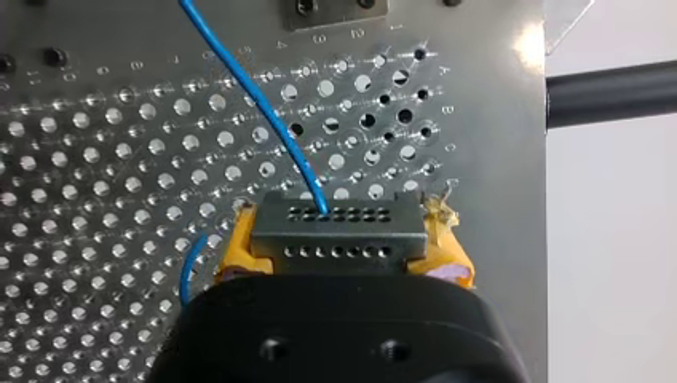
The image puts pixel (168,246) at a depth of 11.7 inches.
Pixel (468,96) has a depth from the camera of 10.1 inches.
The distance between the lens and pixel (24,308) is 12.5 inches.
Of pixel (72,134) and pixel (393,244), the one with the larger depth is pixel (72,134).
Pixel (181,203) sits 11.3 inches from the camera.
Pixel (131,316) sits 12.3 inches from the camera.
